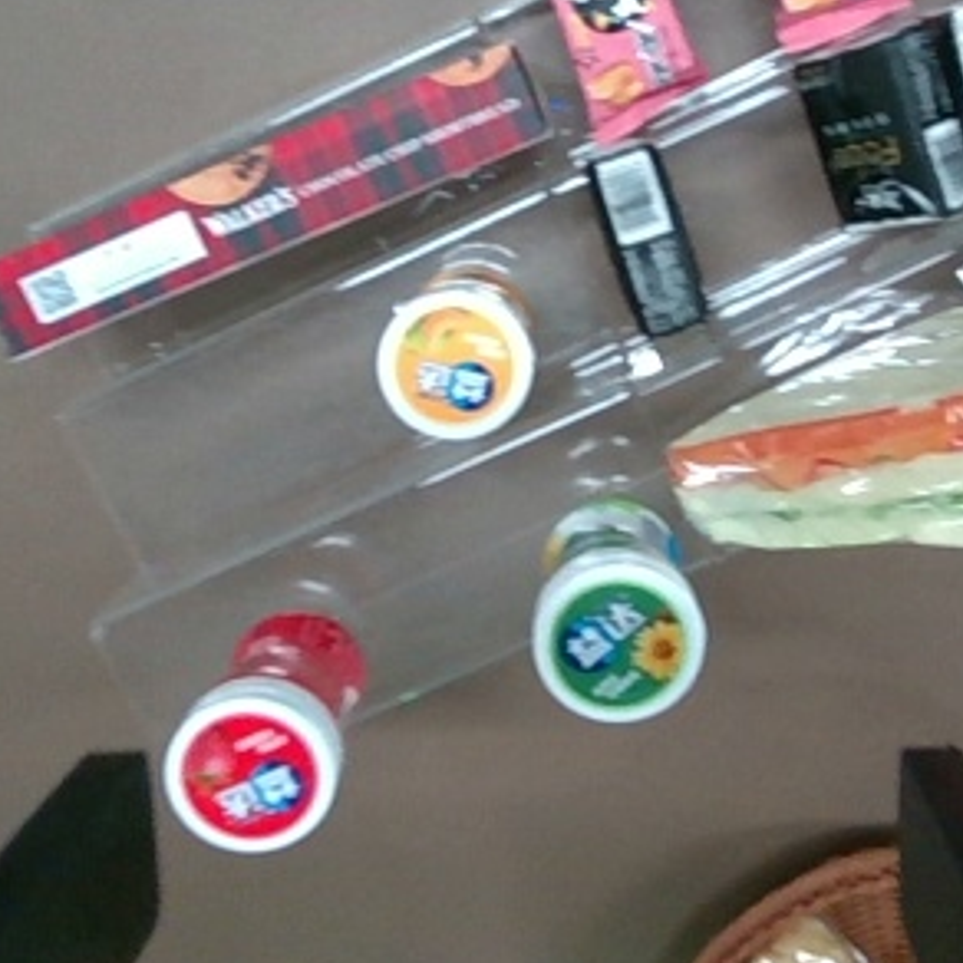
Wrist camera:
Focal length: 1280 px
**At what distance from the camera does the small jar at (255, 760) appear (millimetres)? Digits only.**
412

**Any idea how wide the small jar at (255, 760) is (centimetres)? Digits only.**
5.1

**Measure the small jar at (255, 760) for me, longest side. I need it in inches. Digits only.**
3.6

